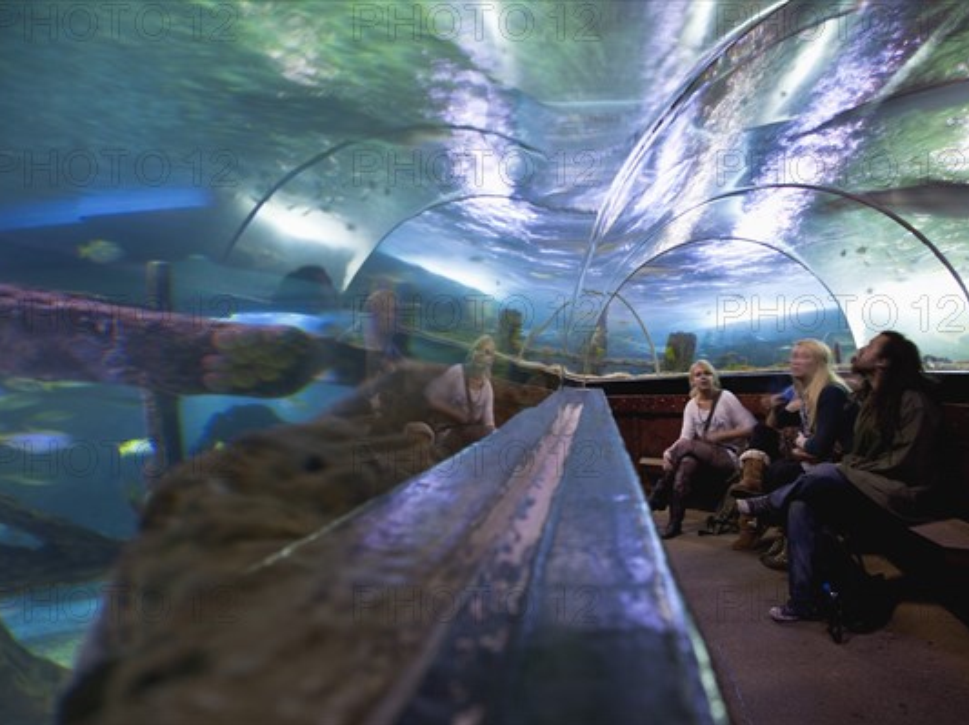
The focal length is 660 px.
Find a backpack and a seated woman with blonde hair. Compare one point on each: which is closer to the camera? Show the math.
Backpack: pixel (853, 595), depth ≈ 274.2 cm
Seated woman with blonde hair: pixel (808, 444), depth ≈ 359.1 cm
Comparison: 274.2 < 359.1
Answer: backpack
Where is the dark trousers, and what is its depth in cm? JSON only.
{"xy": [819, 526], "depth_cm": 284.9}
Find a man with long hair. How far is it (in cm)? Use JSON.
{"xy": [866, 469], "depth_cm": 284.8}
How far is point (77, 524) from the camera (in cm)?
114.5
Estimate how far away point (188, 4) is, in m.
1.12
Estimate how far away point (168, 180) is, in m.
1.10
